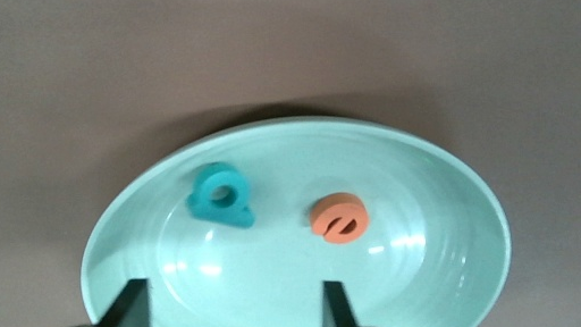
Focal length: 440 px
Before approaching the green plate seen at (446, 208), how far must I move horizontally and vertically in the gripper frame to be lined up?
Right 3.7 in, up 1.0 in.

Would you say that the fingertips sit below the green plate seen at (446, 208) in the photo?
Yes.

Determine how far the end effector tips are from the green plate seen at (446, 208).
About 4.1 in.

